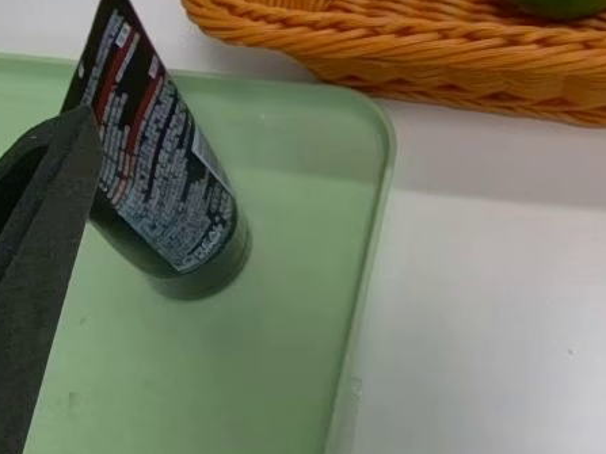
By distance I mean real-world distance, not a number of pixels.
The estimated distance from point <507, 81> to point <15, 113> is 24 centimeters.
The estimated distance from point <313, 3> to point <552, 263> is 16 centimeters.
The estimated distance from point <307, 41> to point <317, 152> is 8 centimeters.
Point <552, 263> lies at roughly 35 centimeters from the camera.
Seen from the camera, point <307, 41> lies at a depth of 32 centimeters.
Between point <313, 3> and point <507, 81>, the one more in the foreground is point <507, 81>.
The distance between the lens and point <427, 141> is 39 centimeters.
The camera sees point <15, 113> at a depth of 43 centimeters.
